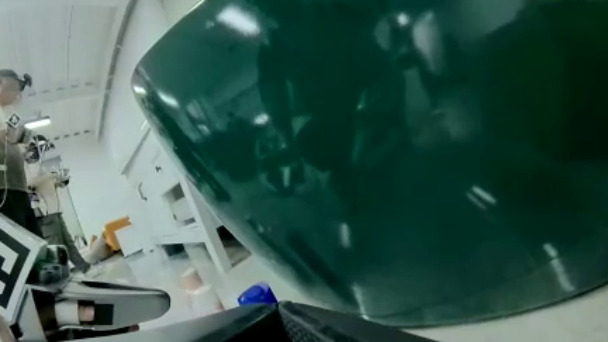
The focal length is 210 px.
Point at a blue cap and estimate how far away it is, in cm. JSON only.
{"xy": [258, 296], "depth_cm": 26.3}
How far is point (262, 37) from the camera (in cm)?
20.1
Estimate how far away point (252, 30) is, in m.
0.202
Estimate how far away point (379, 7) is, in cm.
14.4
